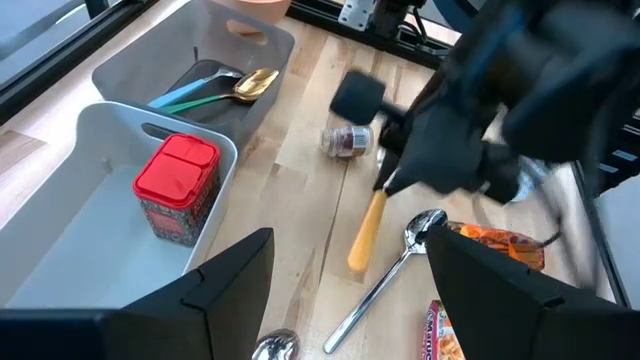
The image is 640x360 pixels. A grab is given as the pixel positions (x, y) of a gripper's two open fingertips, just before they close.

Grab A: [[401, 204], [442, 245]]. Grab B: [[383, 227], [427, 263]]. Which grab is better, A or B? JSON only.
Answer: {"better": "A", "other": "slips"}

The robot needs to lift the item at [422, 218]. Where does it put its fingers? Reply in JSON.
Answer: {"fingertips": [[401, 217], [426, 238]]}

